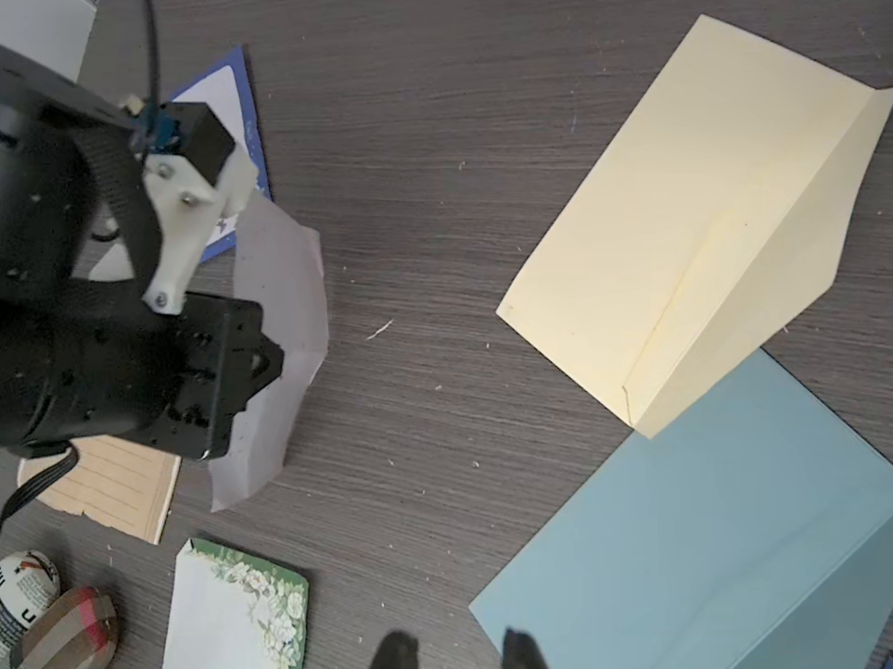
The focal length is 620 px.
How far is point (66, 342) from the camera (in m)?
0.223
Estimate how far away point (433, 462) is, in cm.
40.3
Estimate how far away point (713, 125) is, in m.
0.371
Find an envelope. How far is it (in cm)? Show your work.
Location: (691, 246)
Opposite edges: (591, 394), (824, 66)
Span in pixels = √((824 - 591)² + (394 - 66)²) = 402 px
True span ≈ 21.9 cm
Distance = focal length · true span / span in pixels = 620 · 21.9 / 402 = 33.8 cm
